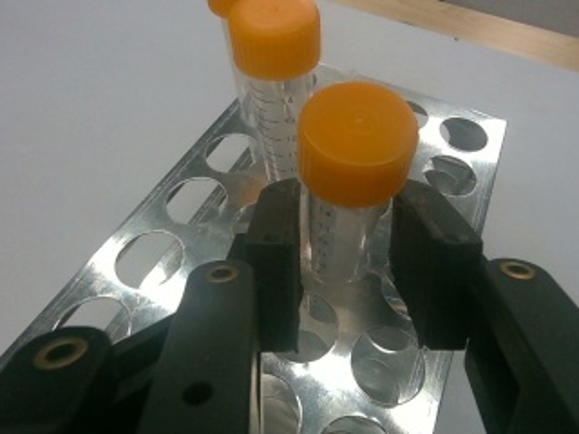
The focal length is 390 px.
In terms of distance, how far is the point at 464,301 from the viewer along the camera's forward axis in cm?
7.5

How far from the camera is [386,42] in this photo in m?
0.307

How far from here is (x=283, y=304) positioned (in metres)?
0.075

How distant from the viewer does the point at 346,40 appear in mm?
308

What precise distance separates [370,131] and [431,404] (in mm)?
68

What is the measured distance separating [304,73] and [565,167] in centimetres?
22.1

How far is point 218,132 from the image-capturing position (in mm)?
143

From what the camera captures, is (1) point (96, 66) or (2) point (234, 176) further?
(1) point (96, 66)

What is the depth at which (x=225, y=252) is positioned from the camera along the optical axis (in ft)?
0.373

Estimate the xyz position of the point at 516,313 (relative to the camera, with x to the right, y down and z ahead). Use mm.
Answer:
(36, 15, 59)

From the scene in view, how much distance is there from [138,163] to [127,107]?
0.051 m

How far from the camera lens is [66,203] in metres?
0.214

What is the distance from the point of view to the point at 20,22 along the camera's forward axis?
311mm

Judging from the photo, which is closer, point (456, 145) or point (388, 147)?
point (388, 147)

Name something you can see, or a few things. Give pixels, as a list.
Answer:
- metal rack (160, 263)

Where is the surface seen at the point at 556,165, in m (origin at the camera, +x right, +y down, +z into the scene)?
(0.167, -0.032, 0.233)

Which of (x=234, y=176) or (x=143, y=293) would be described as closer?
(x=143, y=293)

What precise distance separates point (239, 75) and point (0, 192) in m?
0.187
